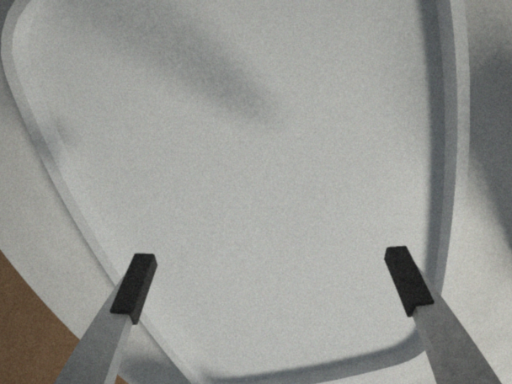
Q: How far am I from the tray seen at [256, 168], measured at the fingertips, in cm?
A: 4.9 centimetres
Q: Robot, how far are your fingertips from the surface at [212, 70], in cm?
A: 8.2 centimetres
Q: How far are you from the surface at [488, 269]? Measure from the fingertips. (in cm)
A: 18.8 centimetres
